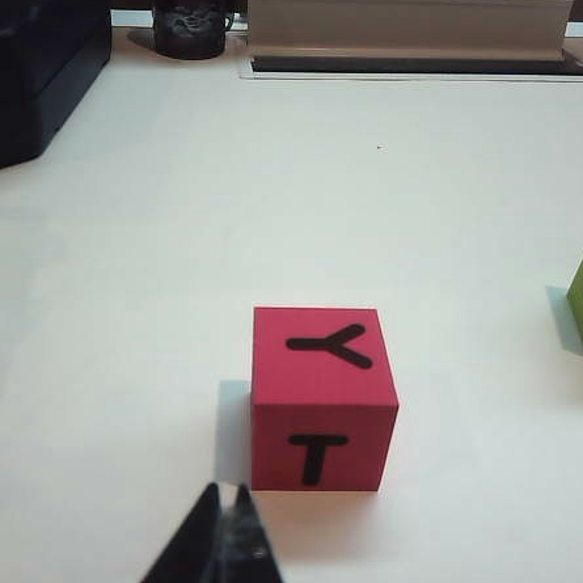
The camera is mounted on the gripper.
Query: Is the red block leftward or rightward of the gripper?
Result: Right.
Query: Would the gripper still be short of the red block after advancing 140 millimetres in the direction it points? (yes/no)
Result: No.
